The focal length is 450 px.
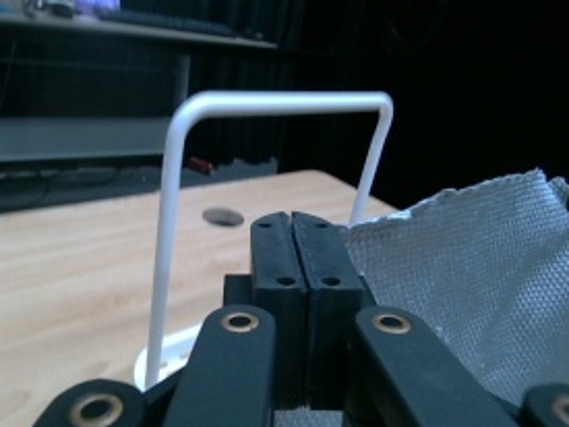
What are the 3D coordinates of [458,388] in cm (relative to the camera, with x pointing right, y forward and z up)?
(2.2, 5.9, -2.3)

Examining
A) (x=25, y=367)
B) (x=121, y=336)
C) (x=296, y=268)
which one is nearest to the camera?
(x=296, y=268)

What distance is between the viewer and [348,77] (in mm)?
1480

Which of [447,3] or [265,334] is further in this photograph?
[447,3]

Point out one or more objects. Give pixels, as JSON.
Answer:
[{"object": "cloth", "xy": [476, 278]}]

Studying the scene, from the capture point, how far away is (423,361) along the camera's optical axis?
0.064 metres

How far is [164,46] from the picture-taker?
1.094m

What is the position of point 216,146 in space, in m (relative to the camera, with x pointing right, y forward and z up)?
(-0.381, 2.456, 0.370)

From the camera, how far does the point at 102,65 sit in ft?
5.988

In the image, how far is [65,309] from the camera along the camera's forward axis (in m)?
0.322

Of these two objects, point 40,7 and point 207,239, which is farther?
point 40,7

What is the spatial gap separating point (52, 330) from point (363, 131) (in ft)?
4.381

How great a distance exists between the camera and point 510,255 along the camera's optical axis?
215 mm

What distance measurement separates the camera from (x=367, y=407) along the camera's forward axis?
0.235ft

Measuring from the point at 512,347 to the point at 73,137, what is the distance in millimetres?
1648

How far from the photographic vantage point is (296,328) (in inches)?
3.21

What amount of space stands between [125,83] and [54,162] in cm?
47.8

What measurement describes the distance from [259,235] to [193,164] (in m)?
2.320
